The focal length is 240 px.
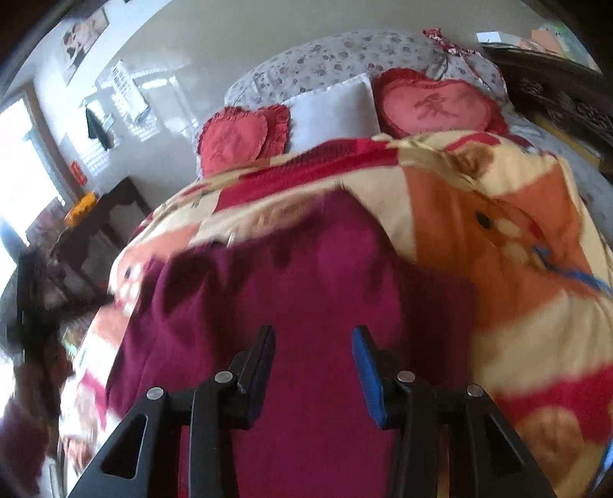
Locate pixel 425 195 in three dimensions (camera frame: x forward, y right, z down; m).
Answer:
(0.215, 0.122, -0.077)

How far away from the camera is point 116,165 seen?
4.107 ft

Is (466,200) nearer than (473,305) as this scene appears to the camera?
No

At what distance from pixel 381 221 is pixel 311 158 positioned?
0.758 feet

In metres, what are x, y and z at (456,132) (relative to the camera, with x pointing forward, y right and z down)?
(0.339, 0.292, -0.270)

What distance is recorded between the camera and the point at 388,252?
0.174 metres

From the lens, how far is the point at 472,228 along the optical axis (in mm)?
191

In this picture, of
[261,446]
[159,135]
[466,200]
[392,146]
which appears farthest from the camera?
[159,135]

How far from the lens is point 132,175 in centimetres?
132.3

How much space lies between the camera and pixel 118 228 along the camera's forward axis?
1664 mm

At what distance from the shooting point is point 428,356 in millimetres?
132

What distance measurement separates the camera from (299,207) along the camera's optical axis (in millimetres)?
265

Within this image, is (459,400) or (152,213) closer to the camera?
(459,400)

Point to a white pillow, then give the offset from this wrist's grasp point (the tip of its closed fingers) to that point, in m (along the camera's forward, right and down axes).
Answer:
[333, 107], offset (0.452, 0.077, -0.518)

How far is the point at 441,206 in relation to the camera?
0.206 metres

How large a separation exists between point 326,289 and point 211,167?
30.47 inches

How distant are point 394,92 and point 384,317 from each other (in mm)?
753

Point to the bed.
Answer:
(598, 188)

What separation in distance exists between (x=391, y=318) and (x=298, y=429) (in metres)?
0.095
